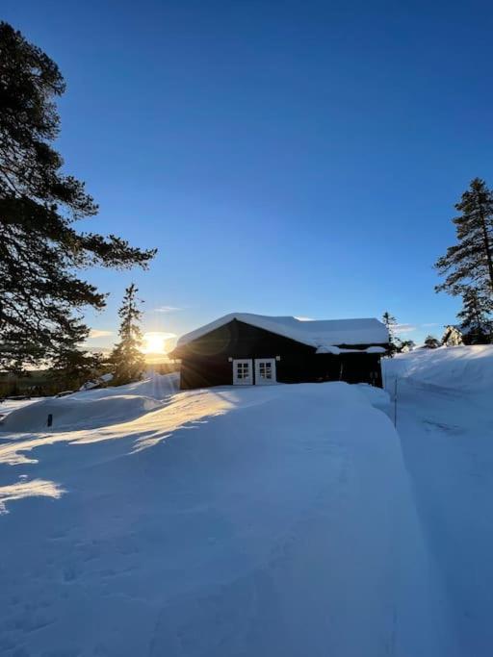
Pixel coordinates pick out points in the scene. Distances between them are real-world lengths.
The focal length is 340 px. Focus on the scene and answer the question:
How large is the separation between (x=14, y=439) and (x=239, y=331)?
13.1 metres

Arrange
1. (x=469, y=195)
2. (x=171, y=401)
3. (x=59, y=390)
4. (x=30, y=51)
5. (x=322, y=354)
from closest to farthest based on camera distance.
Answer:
(x=30, y=51), (x=171, y=401), (x=322, y=354), (x=469, y=195), (x=59, y=390)

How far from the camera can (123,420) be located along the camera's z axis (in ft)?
39.3

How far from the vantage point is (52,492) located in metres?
3.29

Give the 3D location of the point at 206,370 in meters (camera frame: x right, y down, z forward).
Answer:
(-2.42, 2.57, 20.39)

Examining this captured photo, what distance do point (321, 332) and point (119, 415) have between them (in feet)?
46.5

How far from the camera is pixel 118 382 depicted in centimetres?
3284

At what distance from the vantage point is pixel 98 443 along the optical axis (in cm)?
502

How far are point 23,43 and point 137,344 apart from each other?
29378mm

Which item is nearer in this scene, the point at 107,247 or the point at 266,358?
the point at 107,247

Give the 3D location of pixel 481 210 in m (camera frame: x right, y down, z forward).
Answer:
(16.26, -8.18, 23.22)

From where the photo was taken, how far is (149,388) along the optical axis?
23281 millimetres

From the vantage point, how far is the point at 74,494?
3.21 m

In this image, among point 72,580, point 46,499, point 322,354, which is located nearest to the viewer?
point 72,580

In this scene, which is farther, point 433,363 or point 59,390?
point 59,390

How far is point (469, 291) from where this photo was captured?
925 inches

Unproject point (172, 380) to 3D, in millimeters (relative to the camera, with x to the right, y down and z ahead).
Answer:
(-6033, 4259, 27531)

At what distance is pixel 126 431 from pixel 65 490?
2.77 metres

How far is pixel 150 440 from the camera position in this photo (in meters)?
4.76

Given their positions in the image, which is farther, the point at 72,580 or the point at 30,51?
the point at 30,51

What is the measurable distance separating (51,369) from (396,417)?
38.1 feet

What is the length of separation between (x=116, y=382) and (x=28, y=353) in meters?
24.6

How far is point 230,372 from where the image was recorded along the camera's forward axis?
65.6 ft
